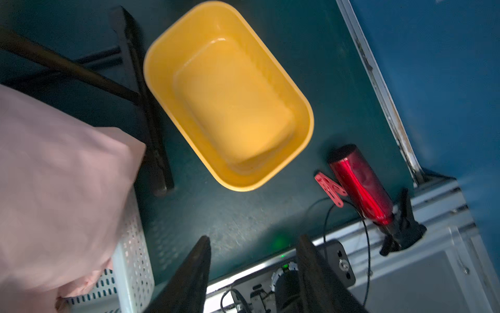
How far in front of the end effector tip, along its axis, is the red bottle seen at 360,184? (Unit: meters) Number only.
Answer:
0.155
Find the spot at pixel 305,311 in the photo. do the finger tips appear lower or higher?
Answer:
Higher
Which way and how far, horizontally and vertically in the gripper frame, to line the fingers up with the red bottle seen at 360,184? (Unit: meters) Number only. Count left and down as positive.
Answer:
(-0.166, 0.078)
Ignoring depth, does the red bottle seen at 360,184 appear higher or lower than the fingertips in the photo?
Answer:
Higher
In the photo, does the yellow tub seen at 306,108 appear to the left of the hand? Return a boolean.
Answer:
False
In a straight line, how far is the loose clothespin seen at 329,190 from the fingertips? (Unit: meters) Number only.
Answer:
0.251
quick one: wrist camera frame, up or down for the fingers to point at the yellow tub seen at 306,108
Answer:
up
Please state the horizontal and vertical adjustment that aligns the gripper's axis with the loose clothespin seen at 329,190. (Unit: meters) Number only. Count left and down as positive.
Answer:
(-0.136, 0.108)
